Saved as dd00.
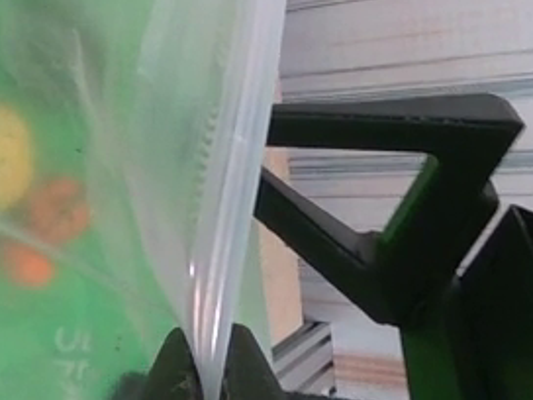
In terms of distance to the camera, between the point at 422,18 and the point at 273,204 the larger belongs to the point at 422,18.
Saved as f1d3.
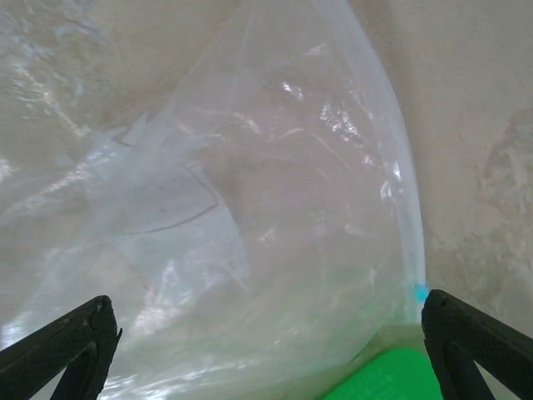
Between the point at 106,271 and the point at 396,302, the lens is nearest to the point at 106,271.
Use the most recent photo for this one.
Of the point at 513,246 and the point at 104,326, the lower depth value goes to the point at 104,326.
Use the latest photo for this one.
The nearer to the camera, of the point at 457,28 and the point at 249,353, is the point at 457,28.
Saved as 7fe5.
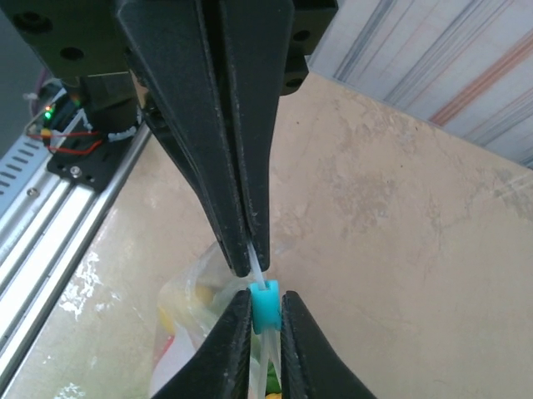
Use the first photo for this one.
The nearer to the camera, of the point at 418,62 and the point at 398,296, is the point at 398,296.
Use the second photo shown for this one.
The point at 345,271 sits twenty-six centimetres from the camera.
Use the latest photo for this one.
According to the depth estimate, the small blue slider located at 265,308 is nine centimetres from the camera.
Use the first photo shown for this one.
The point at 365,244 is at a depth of twenty-one centimetres.
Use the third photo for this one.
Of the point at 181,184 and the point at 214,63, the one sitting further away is the point at 181,184.
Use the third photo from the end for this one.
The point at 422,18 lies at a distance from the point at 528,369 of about sixty-six centimetres.
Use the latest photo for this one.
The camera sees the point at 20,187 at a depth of thirty-seven centimetres.
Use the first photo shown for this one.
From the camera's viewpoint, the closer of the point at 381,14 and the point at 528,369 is the point at 528,369.
